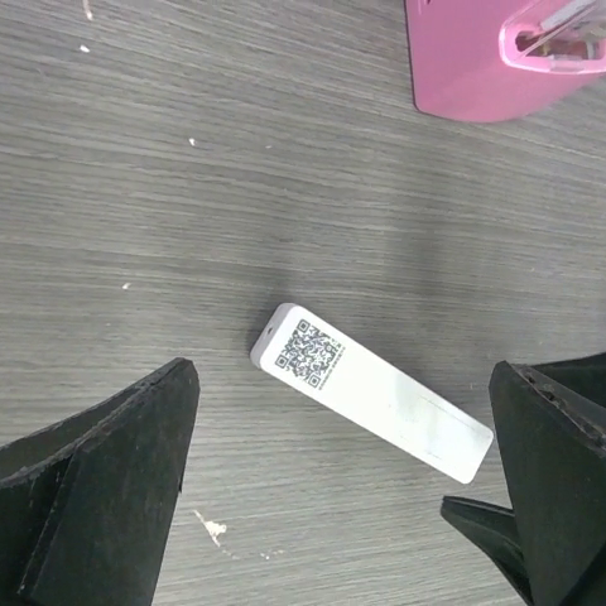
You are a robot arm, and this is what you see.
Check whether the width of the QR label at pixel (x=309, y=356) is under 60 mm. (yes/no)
yes

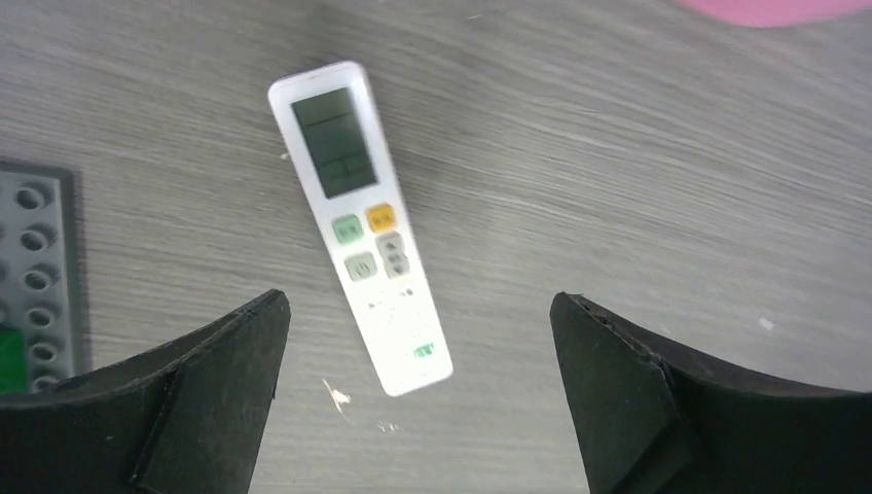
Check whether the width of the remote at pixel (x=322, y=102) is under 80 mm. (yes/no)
yes

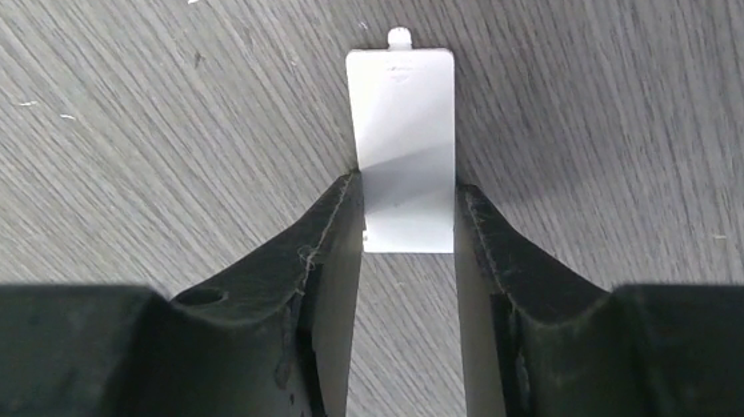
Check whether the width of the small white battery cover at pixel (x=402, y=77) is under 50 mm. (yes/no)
yes

